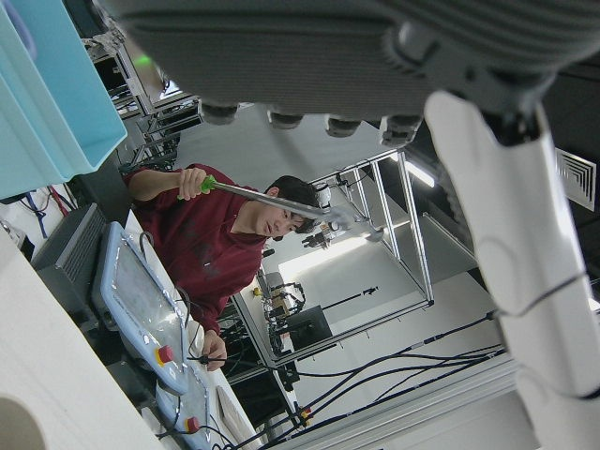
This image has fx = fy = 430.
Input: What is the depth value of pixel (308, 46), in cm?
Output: about 8.3 centimetres
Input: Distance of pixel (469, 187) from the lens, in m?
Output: about 0.107 metres
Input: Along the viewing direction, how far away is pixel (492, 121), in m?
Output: about 0.093 metres
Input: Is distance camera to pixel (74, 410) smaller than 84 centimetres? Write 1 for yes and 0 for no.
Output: 1
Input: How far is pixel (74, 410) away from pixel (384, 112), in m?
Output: about 0.536 metres
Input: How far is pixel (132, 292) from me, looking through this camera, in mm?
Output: about 757 millimetres
